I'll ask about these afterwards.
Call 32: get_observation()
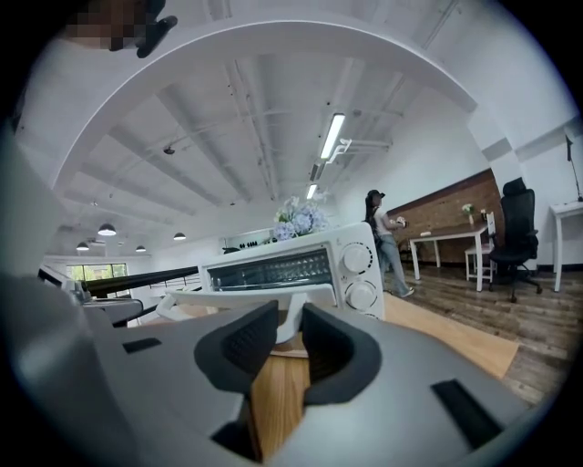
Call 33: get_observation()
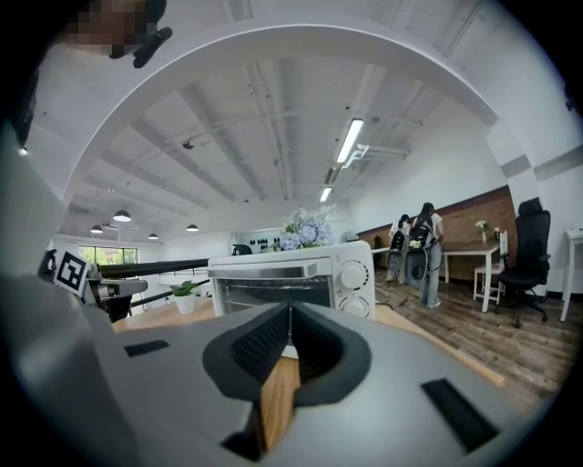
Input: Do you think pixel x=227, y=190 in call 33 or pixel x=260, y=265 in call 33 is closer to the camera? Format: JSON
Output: {"answer": "pixel x=260, y=265 in call 33"}
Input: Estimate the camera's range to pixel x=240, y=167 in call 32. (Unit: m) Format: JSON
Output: {"answer_m": 3.79}
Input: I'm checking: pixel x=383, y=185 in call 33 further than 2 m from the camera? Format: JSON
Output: {"answer": true}
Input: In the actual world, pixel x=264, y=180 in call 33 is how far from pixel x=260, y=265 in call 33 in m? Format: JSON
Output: {"answer_m": 5.14}
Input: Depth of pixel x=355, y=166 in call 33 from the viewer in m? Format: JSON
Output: {"answer_m": 3.27}
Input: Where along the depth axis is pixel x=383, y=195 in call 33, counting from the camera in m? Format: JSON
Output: {"answer_m": 3.62}
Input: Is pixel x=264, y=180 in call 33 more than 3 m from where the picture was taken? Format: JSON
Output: {"answer": true}
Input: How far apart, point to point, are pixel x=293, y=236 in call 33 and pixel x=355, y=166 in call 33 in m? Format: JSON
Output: {"answer_m": 3.86}
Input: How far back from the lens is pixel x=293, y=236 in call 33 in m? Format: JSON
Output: {"answer_m": 0.30}
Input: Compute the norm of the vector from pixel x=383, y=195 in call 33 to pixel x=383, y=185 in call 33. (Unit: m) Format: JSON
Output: {"answer_m": 0.30}
